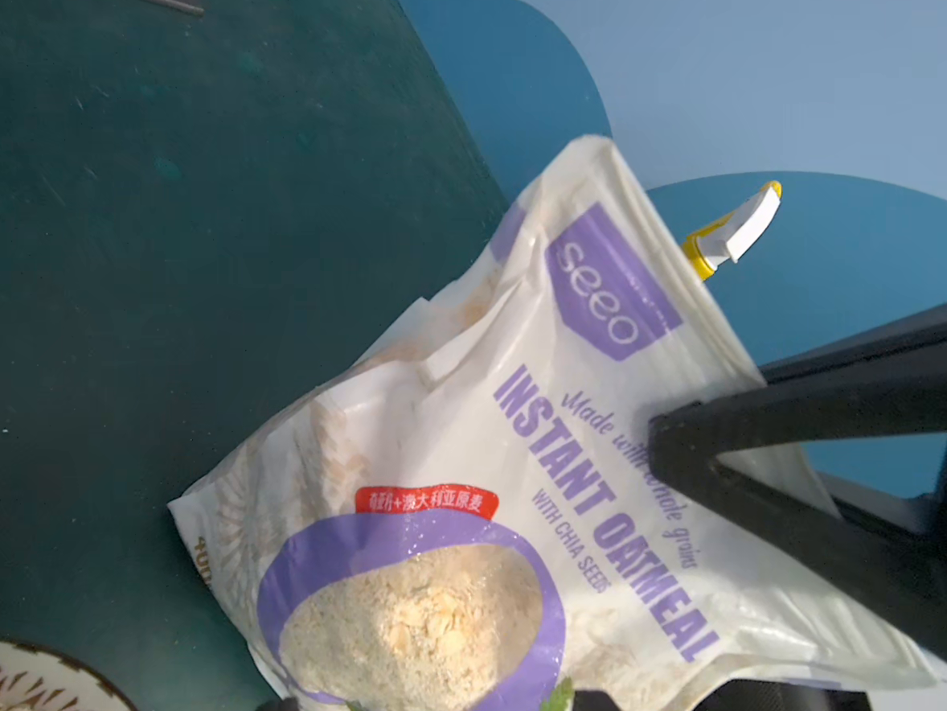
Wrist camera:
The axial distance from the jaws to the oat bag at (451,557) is 0.043 m.
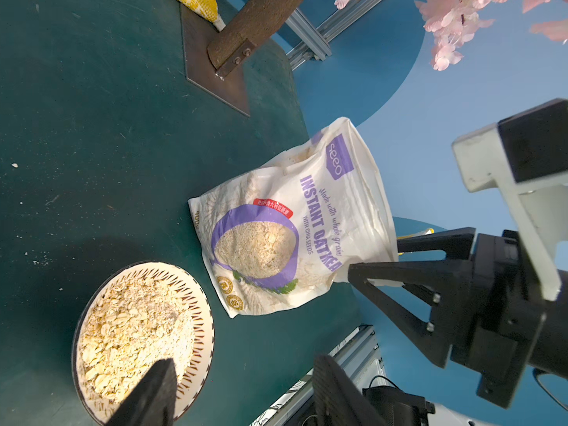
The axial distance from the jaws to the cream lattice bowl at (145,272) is 0.112 m.
